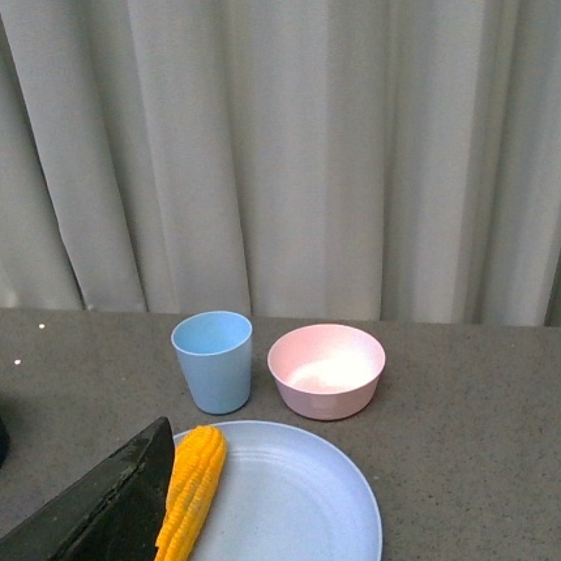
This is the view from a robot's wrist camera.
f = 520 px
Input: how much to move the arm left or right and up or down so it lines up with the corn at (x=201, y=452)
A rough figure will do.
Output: Left: 5in / down: 9in.
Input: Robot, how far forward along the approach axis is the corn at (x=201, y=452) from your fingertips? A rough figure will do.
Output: Roughly 9in.
